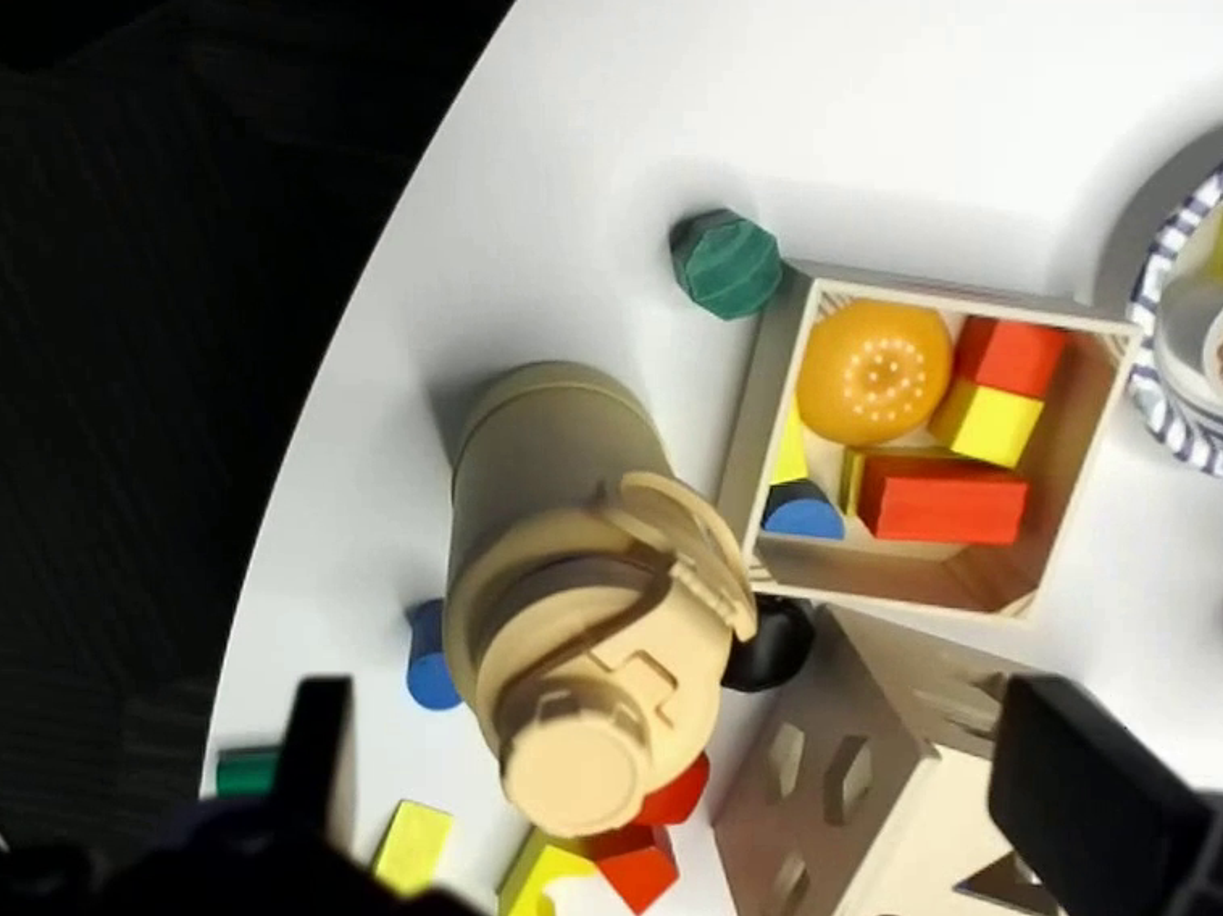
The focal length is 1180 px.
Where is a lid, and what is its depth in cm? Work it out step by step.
Pixel: (578, 760)
Edge pixels: (576, 678), (576, 834)
Size in the image = 834 - 678 = 156 px
Physical size ≈ 4.2 cm
Distance = focal length * physical size / size in the image = 1180 * 4.2 / 156 = 31.8 cm
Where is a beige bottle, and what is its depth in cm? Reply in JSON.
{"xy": [601, 599], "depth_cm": 32.4}
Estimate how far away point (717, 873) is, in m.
0.647
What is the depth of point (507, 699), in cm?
32.6
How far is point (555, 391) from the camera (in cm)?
49.0
